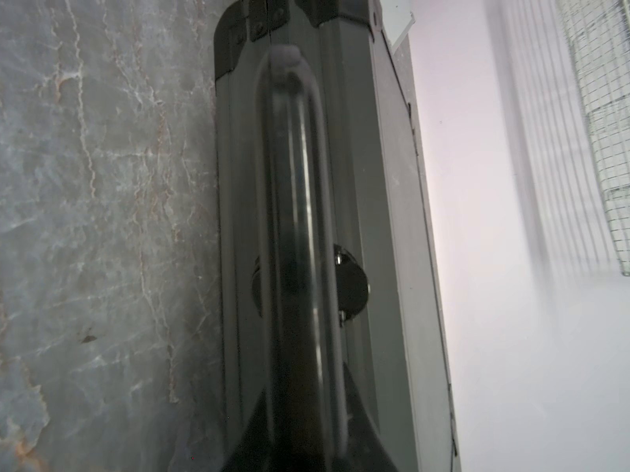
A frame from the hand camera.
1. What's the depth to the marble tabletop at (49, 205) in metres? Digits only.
0.136
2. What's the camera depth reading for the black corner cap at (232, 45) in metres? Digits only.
0.165
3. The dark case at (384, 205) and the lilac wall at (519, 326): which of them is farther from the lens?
lilac wall
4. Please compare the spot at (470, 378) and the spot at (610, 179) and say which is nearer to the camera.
spot at (610, 179)
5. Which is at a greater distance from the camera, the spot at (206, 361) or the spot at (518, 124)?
spot at (518, 124)
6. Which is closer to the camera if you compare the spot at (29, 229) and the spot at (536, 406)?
spot at (29, 229)
